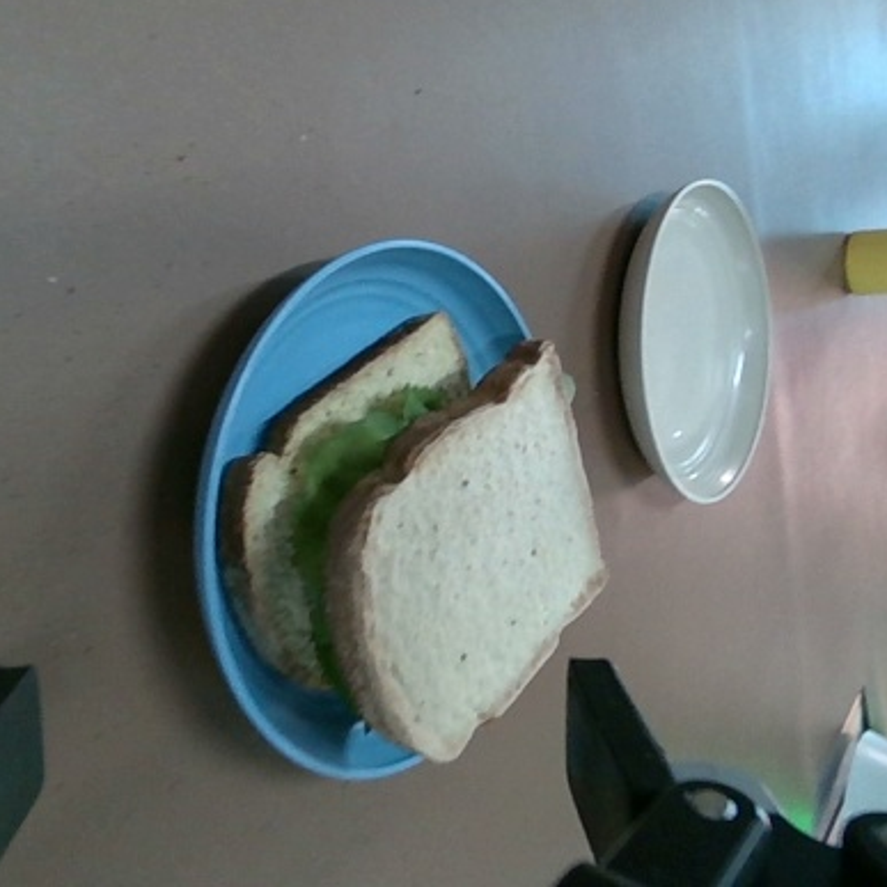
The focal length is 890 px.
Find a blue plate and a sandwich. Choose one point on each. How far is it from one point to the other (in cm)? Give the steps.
Blue plate: pixel (365, 292), depth ≈ 33.9 cm
Sandwich: pixel (411, 555), depth ≈ 28.6 cm
Difference in the image plane ≈ 8.9 cm
Depth difference = 33.9 − 28.6 = 5.3 cm
Distance = √(difference in the image plane² + depth difference²) = √(8.9² + 5.3²) = 10.4 cm
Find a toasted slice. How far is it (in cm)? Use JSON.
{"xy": [466, 555], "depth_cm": 30.7}
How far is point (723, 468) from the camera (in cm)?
57.8
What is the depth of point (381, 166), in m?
0.362
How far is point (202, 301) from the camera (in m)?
0.298
